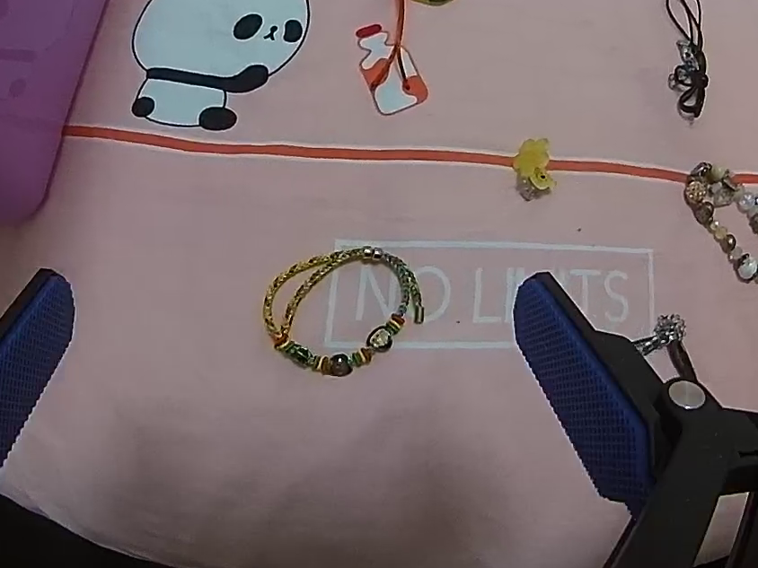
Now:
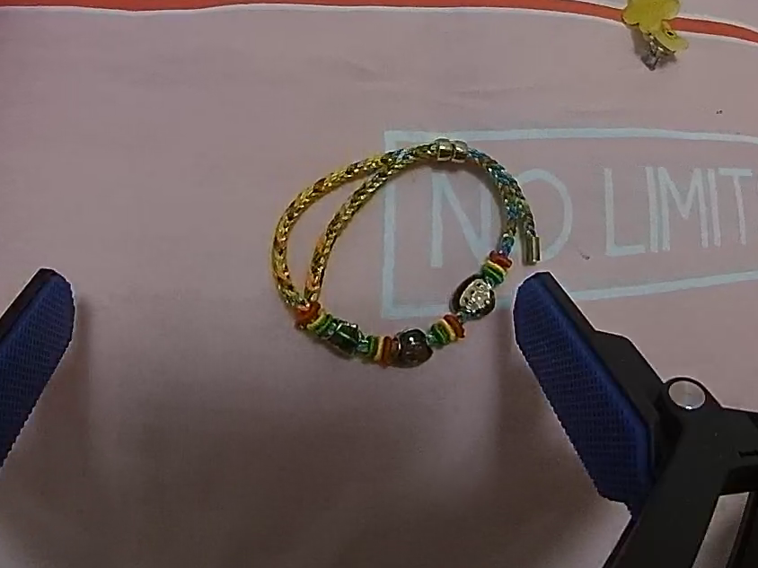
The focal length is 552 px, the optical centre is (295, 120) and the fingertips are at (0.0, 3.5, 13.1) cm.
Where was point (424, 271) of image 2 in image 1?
[351, 322]
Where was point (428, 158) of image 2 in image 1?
[359, 256]
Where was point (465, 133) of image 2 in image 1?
[384, 242]
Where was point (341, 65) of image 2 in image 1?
[313, 196]
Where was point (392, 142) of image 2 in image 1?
[339, 245]
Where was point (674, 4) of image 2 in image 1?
[545, 156]
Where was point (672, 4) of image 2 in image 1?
[543, 157]
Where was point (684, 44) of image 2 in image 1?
[554, 183]
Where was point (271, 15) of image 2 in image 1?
[273, 163]
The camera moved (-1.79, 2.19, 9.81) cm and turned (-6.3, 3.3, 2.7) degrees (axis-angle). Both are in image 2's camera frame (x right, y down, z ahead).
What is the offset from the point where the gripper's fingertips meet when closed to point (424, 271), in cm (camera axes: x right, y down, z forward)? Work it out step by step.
In image 1: (351, 322)
Lens distortion: small
Without the rotation = (351, 322) rotated by (6.3, -3.3, -2.7) degrees = (325, 253)
Parallax in x = 325 - 424 = -99 px
Pixels from centre = 325 - 295 = 30 px
Depth = (focal length · move right - pixels from centre · move ahead) / parallax = (552 · (-1.79) - 30 · 9.81) / (-99) = (-988.08 - 294.3) / (-99) = -1282.38 / (-99) = 13.0 cm
Right of the camera ≈ 3.1 cm
Down from the camera ≈ 3.7 cm
From the fingertips = (right, down, depth) - fingertips = (3.1, 3.7, 13.0) - (0.0, 3.5, 13.1) = (3.1, 0.2, -0.1) cm
Between the fingers? maybe
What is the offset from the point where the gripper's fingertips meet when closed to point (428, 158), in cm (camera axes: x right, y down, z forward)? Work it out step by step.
In image 1: (359, 256)
Lens distortion: small
Without the rotation = (359, 256) rotated by (6.3, -3.3, -2.7) degrees = (331, 190)
Parallax in x = 331 - 428 = -97 px
Pixels from centre = 331 - 295 = 36 px
Depth = (focal length · move right - pixels from centre · move ahead) / parallax = (552 · (-1.79) - 36 · 9.81) / (-97) = (-988.08 - 353.16) / (-97) = -1341.24 / (-97) = 13.8 cm
Right of the camera = (x - centre x) · depth / focal length = (428 - 295) · 13.8 / 552 = 3.3 cm
Down from the camera = (y - centre y) · depth / focal length = (158 - 120) · 13.8 / 552 = 0.9 cm
From the fingertips = (right, down, depth) - fingertips = (3.3, 0.9, 13.8) - (0.0, 3.5, 13.1) = (3.3, -2.6, 0.7) cm
Between the fingers? no
